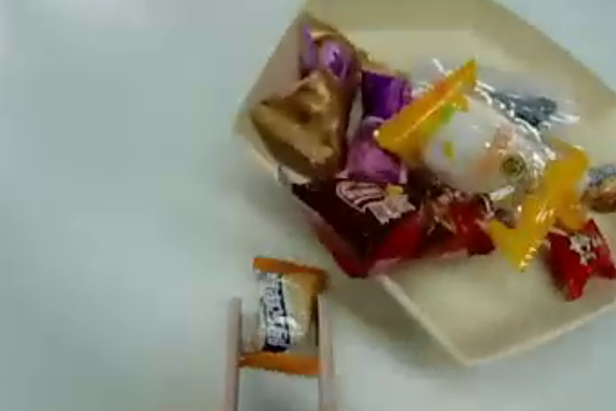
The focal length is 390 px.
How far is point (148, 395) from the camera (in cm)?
12.8
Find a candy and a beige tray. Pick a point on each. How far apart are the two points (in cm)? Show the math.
Candy: at (280, 342), depth ≈ 12.7 cm
Beige tray: at (486, 310), depth ≈ 13.1 cm
Gap across the image ≈ 7.9 cm
Depth gap = 13.1 − 12.7 = 0.4 cm
Total distance = √(gap across the image² + depth gap²) = √(7.9² + 0.4²) = 7.9 cm
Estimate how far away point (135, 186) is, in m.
0.165
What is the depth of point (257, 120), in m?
0.140
